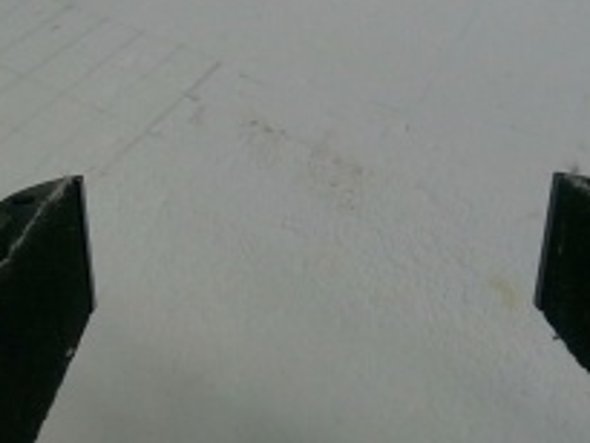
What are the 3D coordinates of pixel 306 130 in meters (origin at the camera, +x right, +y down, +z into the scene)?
(0.004, -0.032, 0.220)

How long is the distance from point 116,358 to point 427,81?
15.6 centimetres

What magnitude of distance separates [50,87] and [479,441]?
0.602 ft

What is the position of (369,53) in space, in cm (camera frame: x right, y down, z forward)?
(3.0, -6.8, 25.4)

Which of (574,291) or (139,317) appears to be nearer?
(574,291)

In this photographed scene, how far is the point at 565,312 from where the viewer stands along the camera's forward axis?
101 mm

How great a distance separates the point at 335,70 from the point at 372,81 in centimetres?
1.6

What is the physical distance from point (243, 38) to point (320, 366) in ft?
0.485

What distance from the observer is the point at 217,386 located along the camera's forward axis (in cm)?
15.6

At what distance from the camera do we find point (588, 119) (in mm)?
235

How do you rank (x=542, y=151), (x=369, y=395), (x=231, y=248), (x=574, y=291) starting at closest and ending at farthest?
(x=574, y=291)
(x=369, y=395)
(x=231, y=248)
(x=542, y=151)

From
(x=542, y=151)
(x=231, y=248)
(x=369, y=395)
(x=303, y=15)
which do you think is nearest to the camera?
(x=369, y=395)

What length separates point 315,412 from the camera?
0.154 meters

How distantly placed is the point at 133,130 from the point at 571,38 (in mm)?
188

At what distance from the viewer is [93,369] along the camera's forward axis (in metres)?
0.156

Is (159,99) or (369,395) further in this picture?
(159,99)

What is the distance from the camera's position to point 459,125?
22.8 cm

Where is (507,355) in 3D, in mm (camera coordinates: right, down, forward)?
(55, 35, 169)

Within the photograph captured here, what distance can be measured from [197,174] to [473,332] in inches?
3.77

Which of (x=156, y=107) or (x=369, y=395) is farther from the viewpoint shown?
(x=156, y=107)

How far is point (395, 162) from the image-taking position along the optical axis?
0.699 feet

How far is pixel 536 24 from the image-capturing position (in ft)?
0.904

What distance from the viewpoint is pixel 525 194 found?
0.208m
